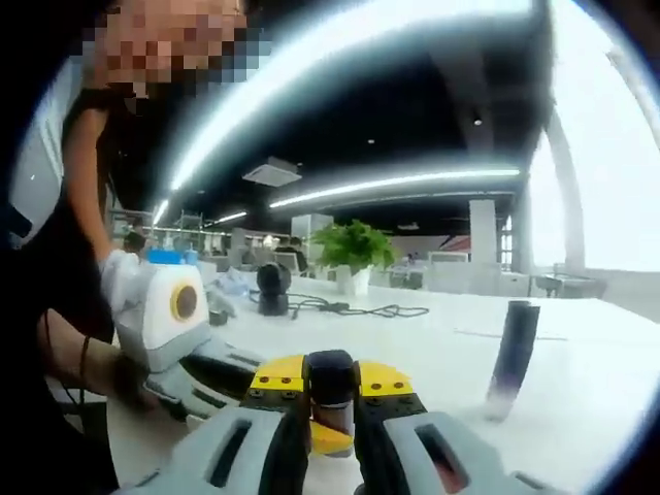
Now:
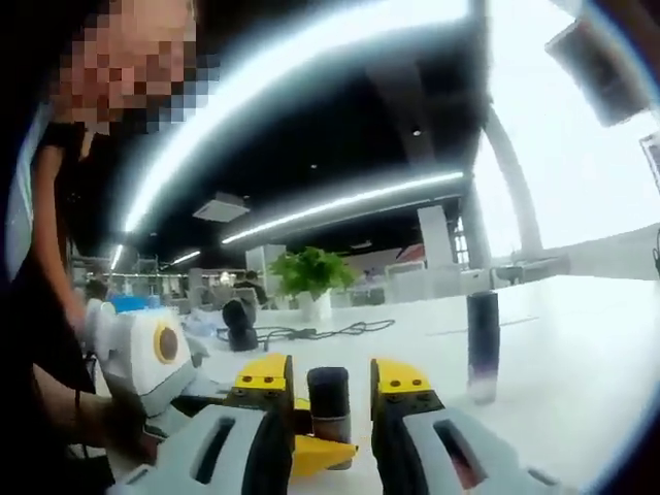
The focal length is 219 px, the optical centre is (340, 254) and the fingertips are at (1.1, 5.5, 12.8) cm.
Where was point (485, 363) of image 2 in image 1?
[509, 379]
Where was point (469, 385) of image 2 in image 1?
[488, 396]
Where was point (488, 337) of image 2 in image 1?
[518, 354]
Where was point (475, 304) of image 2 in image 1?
[515, 314]
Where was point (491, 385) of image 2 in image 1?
[507, 403]
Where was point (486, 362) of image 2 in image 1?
[510, 378]
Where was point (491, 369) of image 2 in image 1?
[513, 386]
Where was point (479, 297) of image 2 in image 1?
[520, 307]
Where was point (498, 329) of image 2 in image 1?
[532, 346]
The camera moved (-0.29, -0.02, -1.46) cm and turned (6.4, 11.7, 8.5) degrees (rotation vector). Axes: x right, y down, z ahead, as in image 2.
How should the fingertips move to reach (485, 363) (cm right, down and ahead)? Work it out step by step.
Same point in image 1: (509, 379)
Lens distortion: too large to triangulate
Estimated depth: about 16.2 cm
Right of the camera: about 14.4 cm
Down from the camera: about 10.8 cm
Offset = (right, down, depth) - fingertips = (14.4, 10.8, 16.2) - (1.1, 5.5, 12.8) = (13.3, 5.3, 3.4) cm
Between the fingers? no
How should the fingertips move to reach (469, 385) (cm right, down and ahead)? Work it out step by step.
Same point in image 1: (488, 396)
Lens distortion: too large to triangulate
Estimated depth: about 17.5 cm
Right of the camera: about 14.0 cm
Down from the camera: about 14.1 cm
Offset = (right, down, depth) - fingertips = (14.0, 14.1, 17.5) - (1.1, 5.5, 12.8) = (12.9, 8.6, 4.7) cm
Between the fingers? no
